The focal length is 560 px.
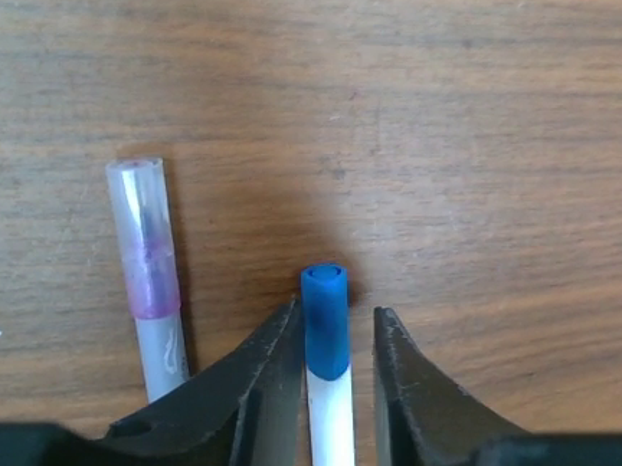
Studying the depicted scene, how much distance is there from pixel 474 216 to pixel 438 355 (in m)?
0.046

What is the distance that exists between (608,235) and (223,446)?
5.69 inches

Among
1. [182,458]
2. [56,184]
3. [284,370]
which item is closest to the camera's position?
[182,458]

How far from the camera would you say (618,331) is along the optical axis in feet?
0.591

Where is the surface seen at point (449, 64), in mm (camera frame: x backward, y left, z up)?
(-143, -36, 44)

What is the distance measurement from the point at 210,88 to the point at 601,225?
0.122 metres

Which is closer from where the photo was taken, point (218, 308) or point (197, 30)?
point (197, 30)

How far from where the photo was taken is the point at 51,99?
0.439ft

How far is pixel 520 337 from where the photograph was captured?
0.573 ft

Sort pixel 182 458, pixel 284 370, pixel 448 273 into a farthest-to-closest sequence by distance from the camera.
pixel 448 273 > pixel 284 370 > pixel 182 458

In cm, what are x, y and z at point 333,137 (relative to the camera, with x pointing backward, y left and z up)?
(-14.5, -0.6, 2.5)

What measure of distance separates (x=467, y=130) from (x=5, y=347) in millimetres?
134

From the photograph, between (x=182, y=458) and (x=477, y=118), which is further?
(x=477, y=118)

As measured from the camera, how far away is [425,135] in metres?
0.149

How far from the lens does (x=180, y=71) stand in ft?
0.445

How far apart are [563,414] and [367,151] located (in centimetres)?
11.9

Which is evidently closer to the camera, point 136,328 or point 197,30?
point 197,30

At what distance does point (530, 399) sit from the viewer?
0.602ft

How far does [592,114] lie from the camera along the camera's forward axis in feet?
0.504

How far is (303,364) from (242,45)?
0.283 ft

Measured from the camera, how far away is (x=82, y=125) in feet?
0.448

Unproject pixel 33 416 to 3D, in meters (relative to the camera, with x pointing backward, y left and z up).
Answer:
(-0.159, 0.074, -0.050)

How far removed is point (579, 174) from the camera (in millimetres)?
159
